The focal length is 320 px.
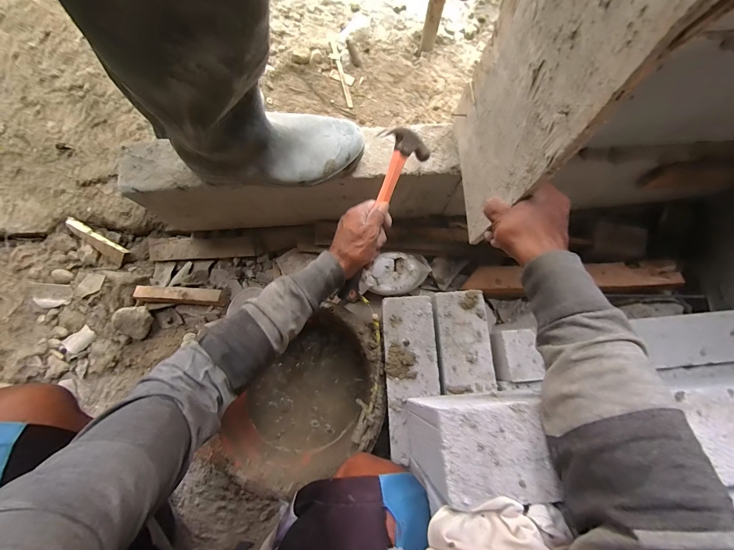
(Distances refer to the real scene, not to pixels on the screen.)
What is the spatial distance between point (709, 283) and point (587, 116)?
2.649ft

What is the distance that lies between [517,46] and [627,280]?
55.9 centimetres

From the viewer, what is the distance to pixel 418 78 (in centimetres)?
90.2

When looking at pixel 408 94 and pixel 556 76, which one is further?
pixel 408 94

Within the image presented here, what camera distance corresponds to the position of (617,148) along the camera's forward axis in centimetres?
52.6

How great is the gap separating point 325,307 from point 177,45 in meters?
0.360

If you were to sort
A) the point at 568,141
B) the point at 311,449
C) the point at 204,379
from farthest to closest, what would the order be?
1. the point at 311,449
2. the point at 204,379
3. the point at 568,141

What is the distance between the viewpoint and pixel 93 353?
688 millimetres

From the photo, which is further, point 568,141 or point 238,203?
point 238,203

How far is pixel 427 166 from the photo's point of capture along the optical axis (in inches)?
21.23

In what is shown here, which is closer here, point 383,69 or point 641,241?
point 641,241

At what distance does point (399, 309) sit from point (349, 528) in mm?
278

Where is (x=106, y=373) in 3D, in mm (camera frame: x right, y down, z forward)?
(-557, 210, 675)

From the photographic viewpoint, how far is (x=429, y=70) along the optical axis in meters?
0.909

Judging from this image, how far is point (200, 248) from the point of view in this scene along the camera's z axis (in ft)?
2.409

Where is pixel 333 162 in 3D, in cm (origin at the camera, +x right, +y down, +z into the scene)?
(-5.4, -17.8, 49.9)

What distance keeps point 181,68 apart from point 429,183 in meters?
0.400

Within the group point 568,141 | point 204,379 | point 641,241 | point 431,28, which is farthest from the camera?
point 431,28

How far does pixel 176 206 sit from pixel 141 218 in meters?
0.208

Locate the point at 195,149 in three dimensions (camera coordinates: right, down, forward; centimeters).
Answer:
(-23.4, -17.1, 43.1)

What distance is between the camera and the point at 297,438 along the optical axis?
1.828 feet

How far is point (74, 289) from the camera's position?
72.4 centimetres

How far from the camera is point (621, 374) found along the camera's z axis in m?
0.226
